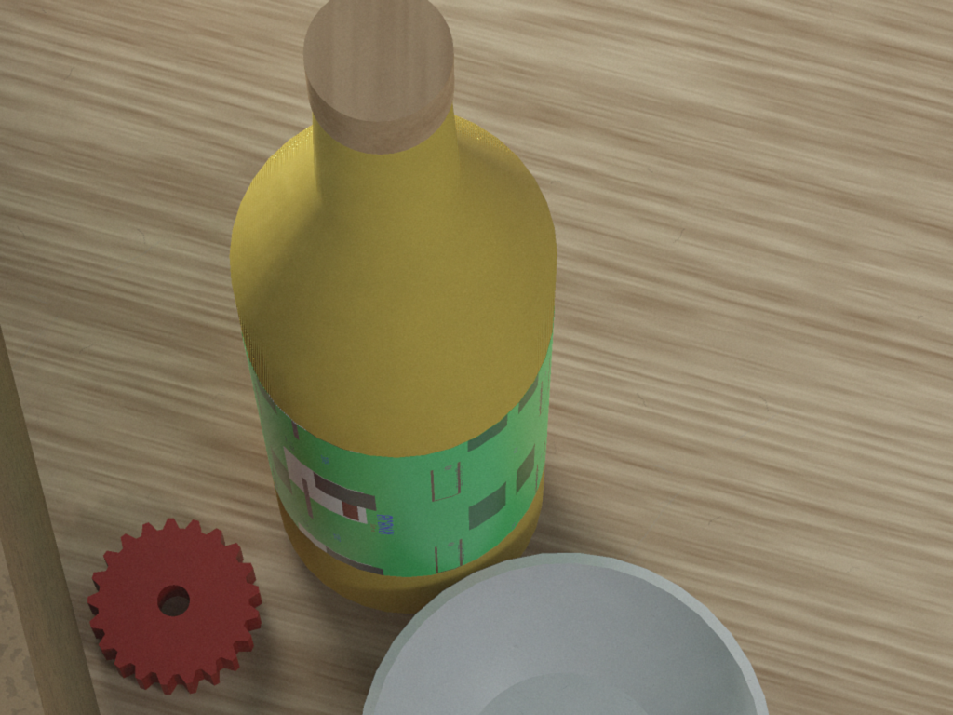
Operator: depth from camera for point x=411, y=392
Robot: About 75.0 centimeters
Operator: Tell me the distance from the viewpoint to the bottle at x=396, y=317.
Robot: About 73.1 centimeters
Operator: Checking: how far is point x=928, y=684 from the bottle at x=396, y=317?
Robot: About 26.0 centimeters
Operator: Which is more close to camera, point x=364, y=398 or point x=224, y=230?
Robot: Point x=364, y=398
